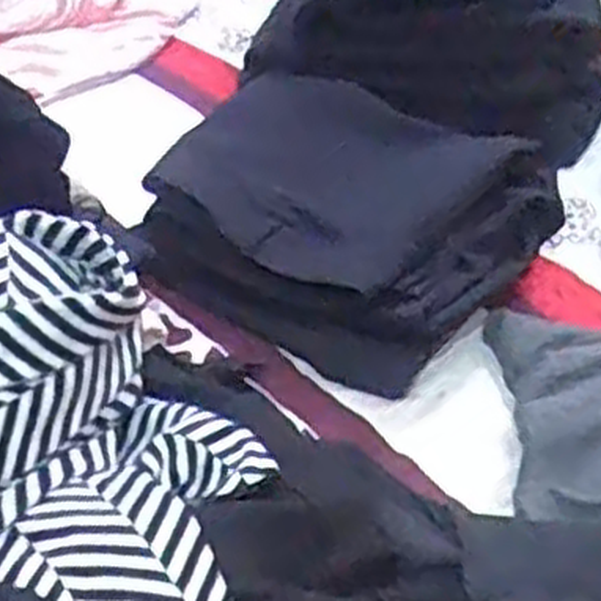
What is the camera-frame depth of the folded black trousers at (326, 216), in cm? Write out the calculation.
Edges: (196, 125), (491, 300)
Real span across the view ≈ 27.5 cm
Apparent span = √((491 - 196)² + (300 - 125)²) = 343 px
Focal length ≈ 1050 px
Distance = focal length · real span / apparent span = 1050 · 27.5 / 343 = 84.2 cm
